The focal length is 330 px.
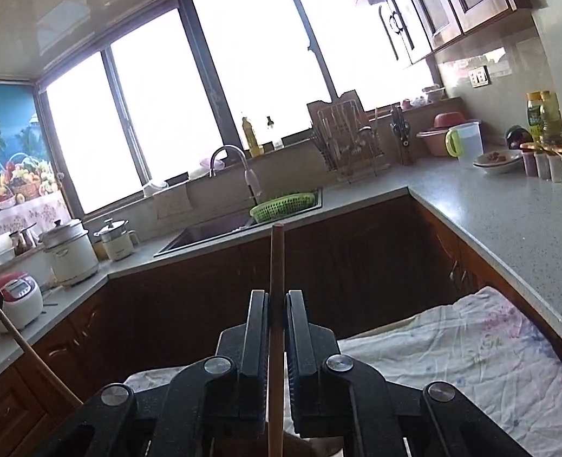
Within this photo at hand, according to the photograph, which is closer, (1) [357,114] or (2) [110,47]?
(1) [357,114]

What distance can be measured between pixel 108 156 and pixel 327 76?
1.56 m

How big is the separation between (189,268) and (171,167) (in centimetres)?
92.7

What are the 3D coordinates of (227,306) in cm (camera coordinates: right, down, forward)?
(-23.5, 34.2, 143.3)

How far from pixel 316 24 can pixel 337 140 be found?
811mm

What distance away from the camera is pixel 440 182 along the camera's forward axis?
1077 mm

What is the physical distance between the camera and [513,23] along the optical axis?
641 mm

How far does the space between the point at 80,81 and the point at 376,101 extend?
2.04 m

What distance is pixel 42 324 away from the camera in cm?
102.9

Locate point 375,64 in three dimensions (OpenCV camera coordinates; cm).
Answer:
(55.7, -94.3, 171.9)

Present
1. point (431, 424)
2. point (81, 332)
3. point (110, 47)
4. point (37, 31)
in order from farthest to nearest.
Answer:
point (110, 47), point (37, 31), point (81, 332), point (431, 424)

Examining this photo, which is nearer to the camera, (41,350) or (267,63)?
(41,350)

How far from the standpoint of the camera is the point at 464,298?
0.53 m

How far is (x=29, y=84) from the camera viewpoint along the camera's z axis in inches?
72.05

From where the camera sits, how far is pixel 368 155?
1533 millimetres

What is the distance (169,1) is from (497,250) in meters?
2.20

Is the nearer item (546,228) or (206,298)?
(546,228)

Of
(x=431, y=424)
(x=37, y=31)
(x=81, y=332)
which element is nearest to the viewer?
(x=431, y=424)

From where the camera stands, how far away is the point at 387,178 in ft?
4.55

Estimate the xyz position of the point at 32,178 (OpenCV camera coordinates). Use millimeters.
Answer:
(-1698, -322, 1803)

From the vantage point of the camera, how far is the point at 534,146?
730mm

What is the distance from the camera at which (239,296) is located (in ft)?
4.63

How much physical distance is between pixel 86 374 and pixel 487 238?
58.16 inches
